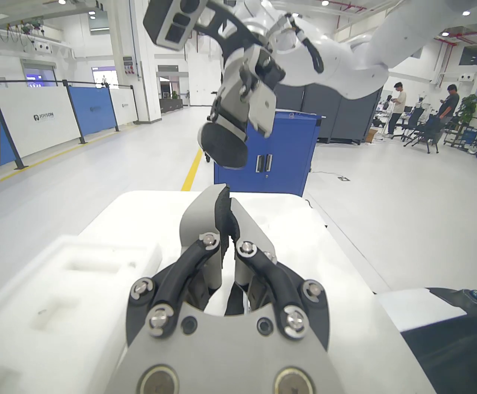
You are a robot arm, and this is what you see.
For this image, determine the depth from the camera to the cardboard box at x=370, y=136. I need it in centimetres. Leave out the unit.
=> 428.5
